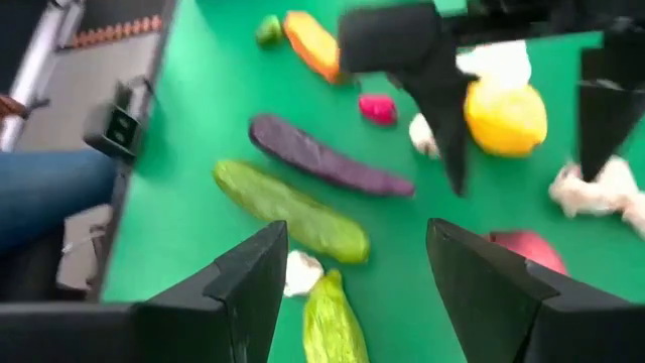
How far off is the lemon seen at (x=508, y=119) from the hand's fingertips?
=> Something like 20.5cm.
